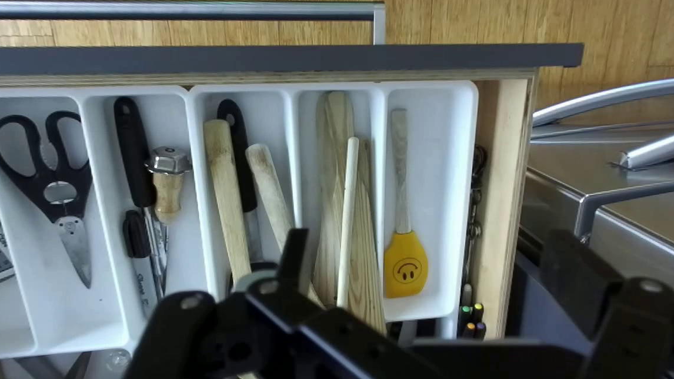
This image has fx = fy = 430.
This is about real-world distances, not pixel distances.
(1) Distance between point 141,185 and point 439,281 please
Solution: 14.1 inches
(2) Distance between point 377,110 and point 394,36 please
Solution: 36.0 inches
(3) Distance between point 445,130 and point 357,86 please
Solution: 5.0 inches
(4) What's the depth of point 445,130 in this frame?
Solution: 19.1 inches
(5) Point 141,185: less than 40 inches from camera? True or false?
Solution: True
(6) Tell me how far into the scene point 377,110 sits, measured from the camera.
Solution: 17.3 inches
